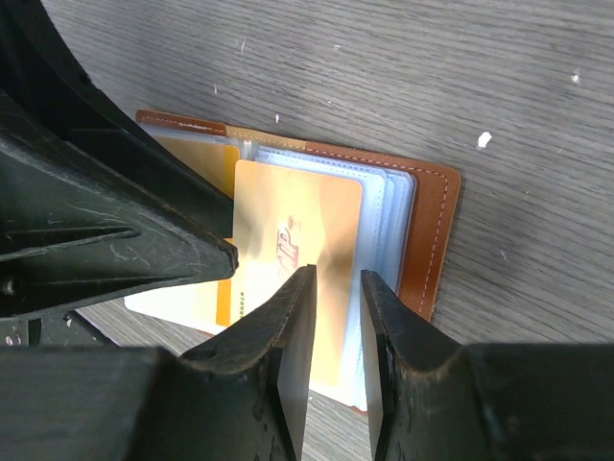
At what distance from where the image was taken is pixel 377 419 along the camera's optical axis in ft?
0.299

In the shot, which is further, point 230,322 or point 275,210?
point 230,322

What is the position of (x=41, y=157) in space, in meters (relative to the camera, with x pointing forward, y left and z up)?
(0.125, 0.075, 0.021)

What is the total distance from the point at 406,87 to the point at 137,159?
4.10 inches

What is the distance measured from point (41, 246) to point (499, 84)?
5.97 inches

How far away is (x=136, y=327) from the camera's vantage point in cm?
25.8

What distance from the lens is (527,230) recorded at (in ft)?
0.408

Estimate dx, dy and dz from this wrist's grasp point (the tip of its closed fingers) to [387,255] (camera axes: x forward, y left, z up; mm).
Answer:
(-4, -18, 8)

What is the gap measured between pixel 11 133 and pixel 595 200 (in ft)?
0.542

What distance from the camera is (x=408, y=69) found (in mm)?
134

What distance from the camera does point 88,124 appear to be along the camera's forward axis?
15.9 cm

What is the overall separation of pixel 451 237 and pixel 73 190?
124mm

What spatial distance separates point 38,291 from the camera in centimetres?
15.2

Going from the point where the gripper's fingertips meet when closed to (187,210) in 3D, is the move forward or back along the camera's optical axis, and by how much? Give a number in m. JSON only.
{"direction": "forward", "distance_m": 0.027}

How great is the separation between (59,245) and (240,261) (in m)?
0.064

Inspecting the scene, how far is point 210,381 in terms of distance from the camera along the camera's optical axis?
0.045 metres

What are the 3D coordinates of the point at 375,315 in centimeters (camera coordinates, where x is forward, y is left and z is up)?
(9.9, -1.7, -2.0)

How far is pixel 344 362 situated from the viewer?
0.535 feet

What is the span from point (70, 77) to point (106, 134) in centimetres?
2.2

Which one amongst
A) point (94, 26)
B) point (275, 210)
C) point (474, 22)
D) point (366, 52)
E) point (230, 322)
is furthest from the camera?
point (94, 26)

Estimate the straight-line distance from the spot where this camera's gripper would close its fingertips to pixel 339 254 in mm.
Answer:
9

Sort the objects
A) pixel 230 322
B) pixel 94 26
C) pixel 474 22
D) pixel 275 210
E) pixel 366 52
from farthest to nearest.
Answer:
pixel 94 26
pixel 230 322
pixel 275 210
pixel 366 52
pixel 474 22

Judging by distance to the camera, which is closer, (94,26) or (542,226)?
(542,226)

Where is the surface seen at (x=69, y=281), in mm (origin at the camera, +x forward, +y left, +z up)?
(155, 84, -18)

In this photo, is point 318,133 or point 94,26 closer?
point 318,133

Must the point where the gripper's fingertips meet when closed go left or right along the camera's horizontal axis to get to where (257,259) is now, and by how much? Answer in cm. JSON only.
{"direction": "left", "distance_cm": 3.0}

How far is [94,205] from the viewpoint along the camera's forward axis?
5.51 inches
